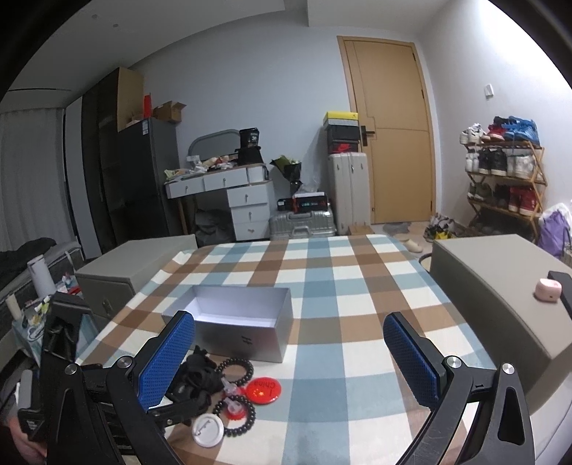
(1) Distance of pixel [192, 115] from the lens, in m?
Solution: ~2.11 m
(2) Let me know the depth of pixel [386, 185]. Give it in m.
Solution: ~2.16 m
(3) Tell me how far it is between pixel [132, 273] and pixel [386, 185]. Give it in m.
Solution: ~2.30 m
